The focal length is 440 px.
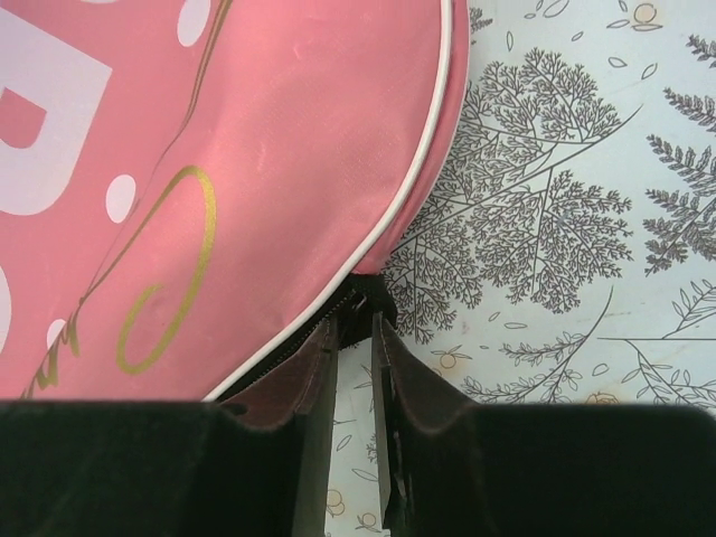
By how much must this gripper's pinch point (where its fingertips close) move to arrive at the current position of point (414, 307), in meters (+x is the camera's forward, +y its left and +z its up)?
(0.047, -0.026, 0.004)

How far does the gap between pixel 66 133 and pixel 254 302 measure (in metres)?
0.132

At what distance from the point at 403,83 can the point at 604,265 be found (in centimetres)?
11.5

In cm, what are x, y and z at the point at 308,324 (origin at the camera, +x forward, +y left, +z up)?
(14.2, 1.6, -1.7)

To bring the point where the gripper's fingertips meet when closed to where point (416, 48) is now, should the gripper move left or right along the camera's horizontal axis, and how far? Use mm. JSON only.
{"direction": "right", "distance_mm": 18}

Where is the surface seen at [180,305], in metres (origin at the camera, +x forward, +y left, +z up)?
(0.142, 0.058, -0.011)

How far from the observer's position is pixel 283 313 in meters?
0.139

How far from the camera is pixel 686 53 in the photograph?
0.541ft

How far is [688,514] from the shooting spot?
0.094 ft

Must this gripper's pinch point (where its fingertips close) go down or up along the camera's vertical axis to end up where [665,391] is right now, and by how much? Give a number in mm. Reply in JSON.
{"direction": "down", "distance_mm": 29}

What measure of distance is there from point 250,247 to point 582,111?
0.141 m

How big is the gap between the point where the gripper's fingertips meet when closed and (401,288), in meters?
0.053

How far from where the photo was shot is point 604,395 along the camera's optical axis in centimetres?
18.4

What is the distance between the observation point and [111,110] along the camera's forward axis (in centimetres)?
18.7

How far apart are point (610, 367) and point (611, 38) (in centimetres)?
13.2

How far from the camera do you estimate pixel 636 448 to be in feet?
0.105

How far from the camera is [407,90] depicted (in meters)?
0.126

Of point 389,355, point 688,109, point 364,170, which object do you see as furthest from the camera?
point 688,109

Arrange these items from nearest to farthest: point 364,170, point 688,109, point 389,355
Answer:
1. point 389,355
2. point 364,170
3. point 688,109

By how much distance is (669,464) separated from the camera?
0.031 meters

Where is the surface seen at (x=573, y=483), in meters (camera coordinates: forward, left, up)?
(0.030, -0.015, -0.015)

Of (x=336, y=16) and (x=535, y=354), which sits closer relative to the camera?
(x=336, y=16)

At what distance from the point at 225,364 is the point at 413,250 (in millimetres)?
92

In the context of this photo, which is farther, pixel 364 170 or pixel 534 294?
pixel 534 294

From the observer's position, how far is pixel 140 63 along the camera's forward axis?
0.180 meters

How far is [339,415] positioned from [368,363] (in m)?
0.030

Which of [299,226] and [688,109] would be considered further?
[688,109]
